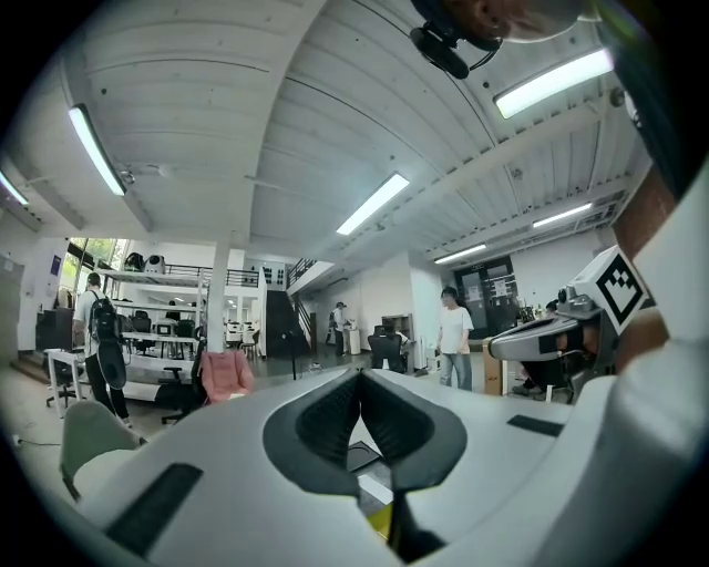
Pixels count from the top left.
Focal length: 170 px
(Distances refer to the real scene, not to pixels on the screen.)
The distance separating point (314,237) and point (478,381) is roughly three hundred ninety-eight centimetres.
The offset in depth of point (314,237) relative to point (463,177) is one hundred fifty-two centimetres.
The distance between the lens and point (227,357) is one hundred eighty-nine centimetres.
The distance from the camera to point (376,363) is two hundred sixty-one centimetres.
